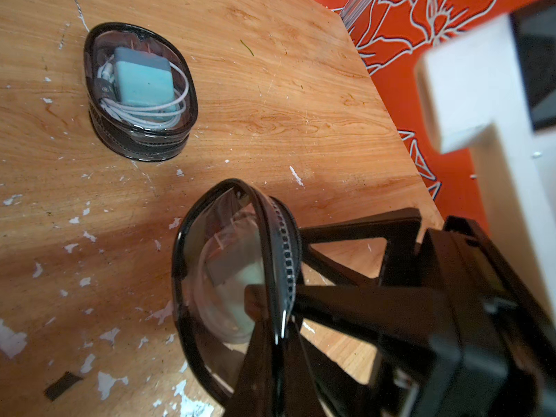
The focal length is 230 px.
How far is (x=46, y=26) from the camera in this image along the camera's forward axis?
189mm

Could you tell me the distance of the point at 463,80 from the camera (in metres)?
0.07

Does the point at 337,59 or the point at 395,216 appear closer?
the point at 395,216

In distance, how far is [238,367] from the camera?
113 mm

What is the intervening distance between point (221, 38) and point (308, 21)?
274mm

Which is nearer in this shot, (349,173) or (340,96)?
(349,173)

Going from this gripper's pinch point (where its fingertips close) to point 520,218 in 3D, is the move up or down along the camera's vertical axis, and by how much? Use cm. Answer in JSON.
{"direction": "up", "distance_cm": 4.5}

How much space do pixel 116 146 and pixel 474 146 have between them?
8.53 inches

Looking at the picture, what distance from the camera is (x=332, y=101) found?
1.362 ft

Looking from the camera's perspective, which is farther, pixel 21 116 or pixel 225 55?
pixel 225 55

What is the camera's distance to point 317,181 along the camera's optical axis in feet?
1.02

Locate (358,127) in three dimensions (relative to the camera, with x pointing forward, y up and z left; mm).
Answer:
(436, 145, -152)

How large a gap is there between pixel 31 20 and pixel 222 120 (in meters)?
0.16

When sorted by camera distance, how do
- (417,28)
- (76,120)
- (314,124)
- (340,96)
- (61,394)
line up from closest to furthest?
(61,394)
(76,120)
(314,124)
(340,96)
(417,28)

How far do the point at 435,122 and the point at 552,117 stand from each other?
2.7 cm

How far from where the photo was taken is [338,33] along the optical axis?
0.56 meters

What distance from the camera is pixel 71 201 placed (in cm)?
15.8

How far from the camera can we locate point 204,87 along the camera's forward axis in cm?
25.9

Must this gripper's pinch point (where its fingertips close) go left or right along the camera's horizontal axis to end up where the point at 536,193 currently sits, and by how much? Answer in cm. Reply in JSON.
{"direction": "right", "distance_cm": 7.2}

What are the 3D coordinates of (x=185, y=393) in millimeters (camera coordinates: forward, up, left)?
(157, -113, 61)

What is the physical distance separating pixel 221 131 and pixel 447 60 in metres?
0.22

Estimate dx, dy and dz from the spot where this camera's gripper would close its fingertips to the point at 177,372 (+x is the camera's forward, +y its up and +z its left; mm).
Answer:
(61, -54, 68)

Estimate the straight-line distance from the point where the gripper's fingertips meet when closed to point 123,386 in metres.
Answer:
0.12

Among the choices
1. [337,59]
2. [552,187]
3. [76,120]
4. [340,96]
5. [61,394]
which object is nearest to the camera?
[552,187]

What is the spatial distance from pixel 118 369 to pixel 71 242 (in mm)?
79

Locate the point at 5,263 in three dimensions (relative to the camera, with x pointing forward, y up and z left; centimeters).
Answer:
(13.3, -2.9, 15.2)

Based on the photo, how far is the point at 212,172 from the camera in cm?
22.7
